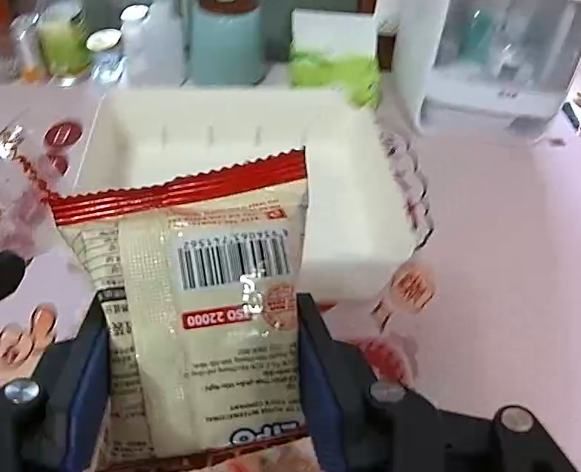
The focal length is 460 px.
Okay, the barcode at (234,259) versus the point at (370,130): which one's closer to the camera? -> The barcode at (234,259) is in front.
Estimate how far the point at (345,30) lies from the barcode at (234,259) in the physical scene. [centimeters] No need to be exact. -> Just about 58cm.
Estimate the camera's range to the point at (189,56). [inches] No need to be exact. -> The depth is 25in.
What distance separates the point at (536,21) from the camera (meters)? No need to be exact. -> About 0.48m from the camera.
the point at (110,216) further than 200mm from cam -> No
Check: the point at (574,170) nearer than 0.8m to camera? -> Yes
